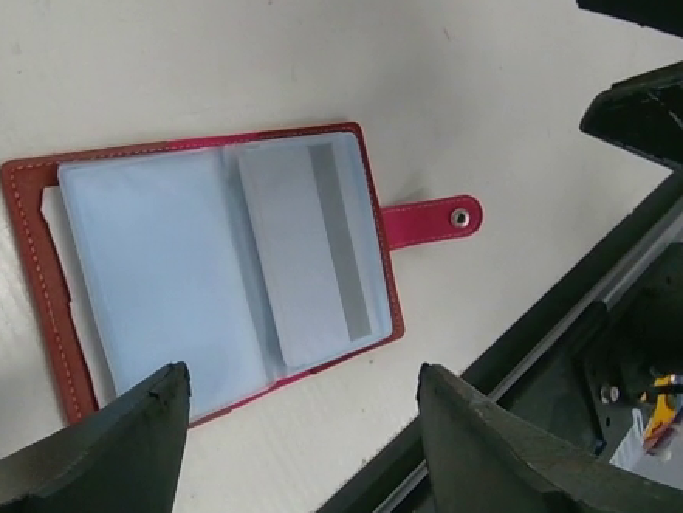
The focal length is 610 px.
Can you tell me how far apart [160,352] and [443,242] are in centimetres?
17.4

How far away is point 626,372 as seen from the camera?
43.1 cm

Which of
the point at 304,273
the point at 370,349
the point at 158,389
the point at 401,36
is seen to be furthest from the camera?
the point at 401,36

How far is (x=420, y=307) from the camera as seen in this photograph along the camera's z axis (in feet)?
1.025

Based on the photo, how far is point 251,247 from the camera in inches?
9.25

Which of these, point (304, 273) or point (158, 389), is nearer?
point (158, 389)

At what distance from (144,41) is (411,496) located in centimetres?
24.0

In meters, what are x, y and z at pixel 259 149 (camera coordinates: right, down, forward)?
(-0.032, -0.042, 0.241)

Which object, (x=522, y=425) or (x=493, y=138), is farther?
(x=493, y=138)

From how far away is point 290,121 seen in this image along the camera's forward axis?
0.868 ft

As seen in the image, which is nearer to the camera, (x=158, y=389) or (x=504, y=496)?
(x=504, y=496)

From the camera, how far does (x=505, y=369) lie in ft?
1.197

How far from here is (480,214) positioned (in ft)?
1.016

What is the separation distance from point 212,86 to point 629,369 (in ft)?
1.153

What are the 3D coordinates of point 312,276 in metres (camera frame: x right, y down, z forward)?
(-0.012, 0.009, 0.253)

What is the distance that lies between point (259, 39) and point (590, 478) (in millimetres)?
224

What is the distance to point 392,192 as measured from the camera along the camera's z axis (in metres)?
0.304

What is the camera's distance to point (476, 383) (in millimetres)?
345

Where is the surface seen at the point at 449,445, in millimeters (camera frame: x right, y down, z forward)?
(21, 36, 115)

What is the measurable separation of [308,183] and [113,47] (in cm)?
8.9

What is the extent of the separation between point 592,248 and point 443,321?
17.6 cm

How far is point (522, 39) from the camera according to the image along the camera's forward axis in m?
0.393

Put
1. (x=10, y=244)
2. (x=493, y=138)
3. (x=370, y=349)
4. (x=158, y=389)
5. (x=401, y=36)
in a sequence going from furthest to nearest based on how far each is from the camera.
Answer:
(x=493, y=138) → (x=401, y=36) → (x=370, y=349) → (x=10, y=244) → (x=158, y=389)
